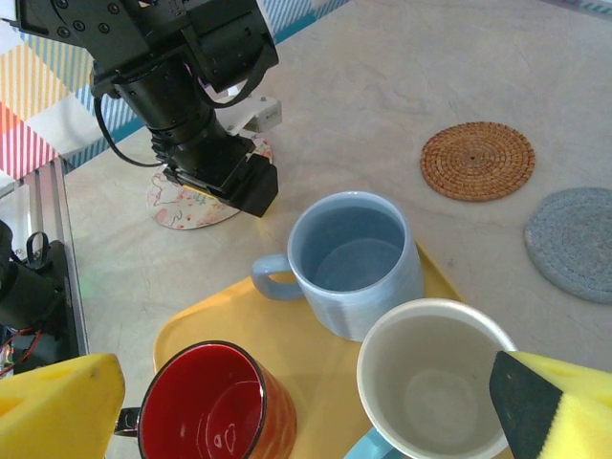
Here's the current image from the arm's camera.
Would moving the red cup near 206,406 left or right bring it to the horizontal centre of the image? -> Right
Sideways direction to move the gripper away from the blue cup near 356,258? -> Left
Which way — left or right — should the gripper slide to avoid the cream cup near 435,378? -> Left
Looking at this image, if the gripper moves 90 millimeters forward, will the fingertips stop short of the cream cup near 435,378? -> Yep
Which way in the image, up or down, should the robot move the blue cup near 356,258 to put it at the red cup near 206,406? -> Down
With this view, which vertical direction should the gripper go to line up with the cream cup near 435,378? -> Down
